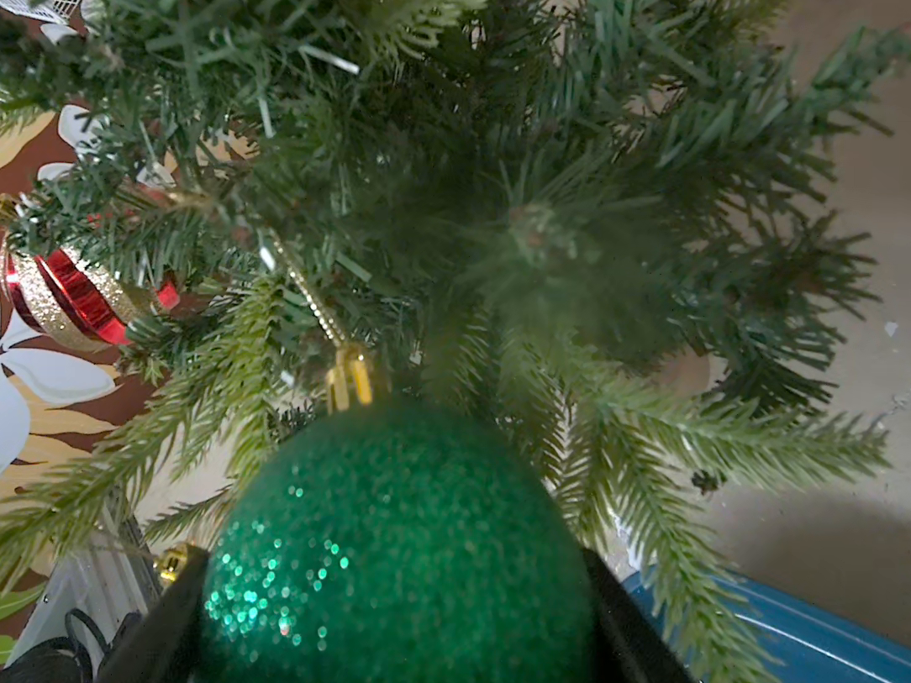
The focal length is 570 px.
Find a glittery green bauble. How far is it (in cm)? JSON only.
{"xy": [392, 600], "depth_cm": 6.6}
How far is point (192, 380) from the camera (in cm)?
16.0
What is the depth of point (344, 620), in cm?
6.6
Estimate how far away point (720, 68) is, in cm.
14.1
